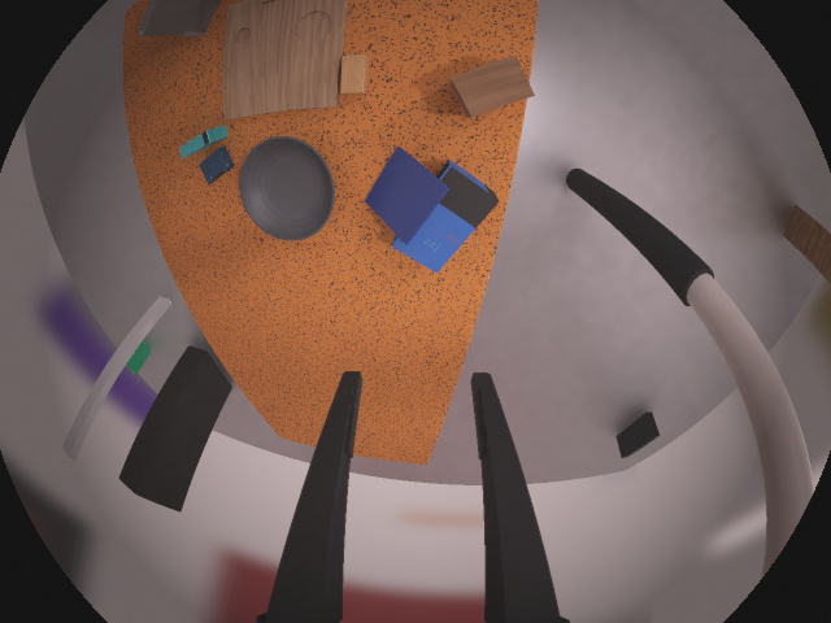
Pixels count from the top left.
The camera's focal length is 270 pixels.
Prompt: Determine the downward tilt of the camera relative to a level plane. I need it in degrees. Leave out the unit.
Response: 48

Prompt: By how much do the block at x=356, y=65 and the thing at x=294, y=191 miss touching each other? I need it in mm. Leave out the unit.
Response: 65

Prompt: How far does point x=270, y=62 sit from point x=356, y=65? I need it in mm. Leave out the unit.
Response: 115

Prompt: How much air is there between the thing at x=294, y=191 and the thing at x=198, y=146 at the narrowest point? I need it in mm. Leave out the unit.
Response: 57

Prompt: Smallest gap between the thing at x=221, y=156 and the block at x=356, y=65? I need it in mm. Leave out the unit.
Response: 184

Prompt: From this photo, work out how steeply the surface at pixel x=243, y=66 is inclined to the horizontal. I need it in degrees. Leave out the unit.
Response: 0

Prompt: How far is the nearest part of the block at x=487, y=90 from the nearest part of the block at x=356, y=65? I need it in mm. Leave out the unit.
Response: 87

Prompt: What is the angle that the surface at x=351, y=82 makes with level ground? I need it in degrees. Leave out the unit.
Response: 0

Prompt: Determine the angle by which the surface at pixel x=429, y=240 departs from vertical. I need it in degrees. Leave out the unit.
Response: 90

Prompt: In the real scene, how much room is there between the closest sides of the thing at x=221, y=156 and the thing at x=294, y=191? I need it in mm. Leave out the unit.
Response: 36

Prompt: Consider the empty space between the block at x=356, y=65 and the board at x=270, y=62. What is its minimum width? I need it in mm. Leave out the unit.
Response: 5

